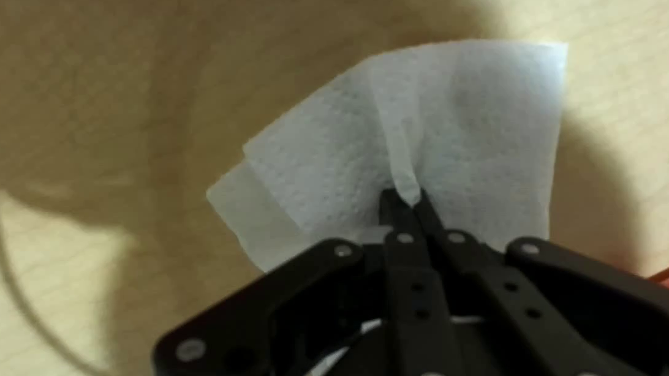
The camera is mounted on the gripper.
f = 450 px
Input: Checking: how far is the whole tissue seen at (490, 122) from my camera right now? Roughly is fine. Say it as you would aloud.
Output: one hundred sixty-two millimetres
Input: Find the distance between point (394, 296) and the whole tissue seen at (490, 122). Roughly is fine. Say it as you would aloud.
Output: ninety-two millimetres
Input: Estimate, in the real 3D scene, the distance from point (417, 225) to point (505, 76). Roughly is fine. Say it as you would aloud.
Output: sixty-three millimetres
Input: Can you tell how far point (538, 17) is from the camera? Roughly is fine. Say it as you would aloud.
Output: one hundred fifty millimetres
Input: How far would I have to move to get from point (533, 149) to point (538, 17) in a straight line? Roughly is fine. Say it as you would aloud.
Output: forty-five millimetres
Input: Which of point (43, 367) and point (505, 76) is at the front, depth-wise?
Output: point (505, 76)
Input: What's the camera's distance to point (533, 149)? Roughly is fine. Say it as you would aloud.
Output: one hundred sixty-three millimetres
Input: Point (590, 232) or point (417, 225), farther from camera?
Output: point (590, 232)
